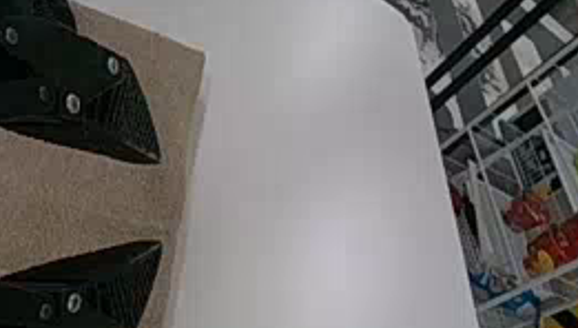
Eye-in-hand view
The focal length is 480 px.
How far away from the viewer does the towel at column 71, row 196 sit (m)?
0.318 metres.
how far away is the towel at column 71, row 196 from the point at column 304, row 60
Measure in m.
0.353 metres.
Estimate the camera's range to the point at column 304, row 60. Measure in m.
0.598 metres.
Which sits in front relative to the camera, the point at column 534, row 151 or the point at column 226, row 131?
The point at column 226, row 131.
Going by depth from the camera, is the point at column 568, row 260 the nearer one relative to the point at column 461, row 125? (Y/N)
Y.
